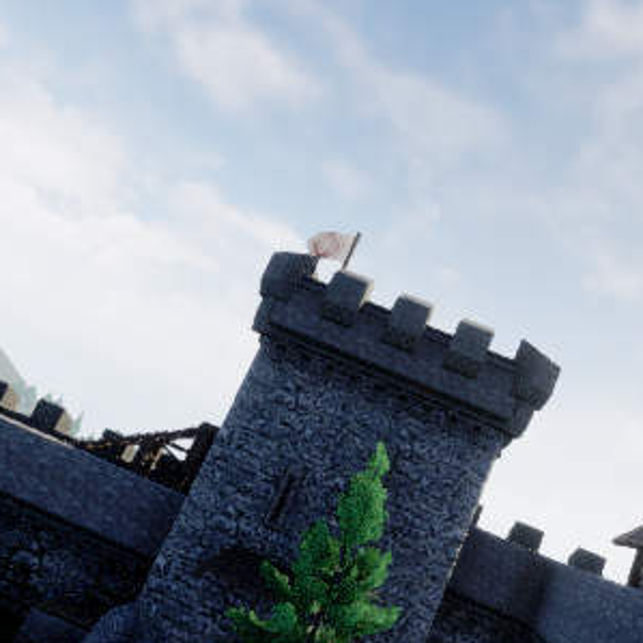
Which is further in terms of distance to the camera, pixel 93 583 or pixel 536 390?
pixel 93 583

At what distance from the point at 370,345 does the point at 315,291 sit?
3.00m

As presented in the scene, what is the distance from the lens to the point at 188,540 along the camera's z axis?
83.1 ft

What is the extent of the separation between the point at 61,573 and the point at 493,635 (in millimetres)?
17401

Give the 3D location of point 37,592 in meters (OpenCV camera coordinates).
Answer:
(-10.98, 10.97, 29.15)

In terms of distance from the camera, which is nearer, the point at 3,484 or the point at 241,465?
the point at 241,465

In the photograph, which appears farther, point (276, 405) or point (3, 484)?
point (3, 484)

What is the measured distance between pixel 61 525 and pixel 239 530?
8.52 m

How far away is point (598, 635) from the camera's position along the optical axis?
1697 centimetres

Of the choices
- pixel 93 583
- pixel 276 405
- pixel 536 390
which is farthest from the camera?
pixel 93 583

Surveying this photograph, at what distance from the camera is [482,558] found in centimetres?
2596

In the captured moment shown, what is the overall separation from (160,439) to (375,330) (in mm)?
12081

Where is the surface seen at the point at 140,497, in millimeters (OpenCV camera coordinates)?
(-7026, 7310, 29109)

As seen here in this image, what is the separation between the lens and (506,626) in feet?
84.0

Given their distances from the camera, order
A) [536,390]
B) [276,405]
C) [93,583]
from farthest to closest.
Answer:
[93,583] → [276,405] → [536,390]

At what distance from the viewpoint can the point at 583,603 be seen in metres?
19.4

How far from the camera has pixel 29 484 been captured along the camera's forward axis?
29.9 metres

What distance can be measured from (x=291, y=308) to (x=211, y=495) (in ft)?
24.4

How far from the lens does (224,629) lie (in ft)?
79.9

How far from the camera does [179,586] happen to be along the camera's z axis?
2495cm

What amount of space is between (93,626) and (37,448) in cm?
823

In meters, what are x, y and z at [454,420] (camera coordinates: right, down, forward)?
(5.09, 3.80, 24.97)

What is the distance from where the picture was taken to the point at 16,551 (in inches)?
1170
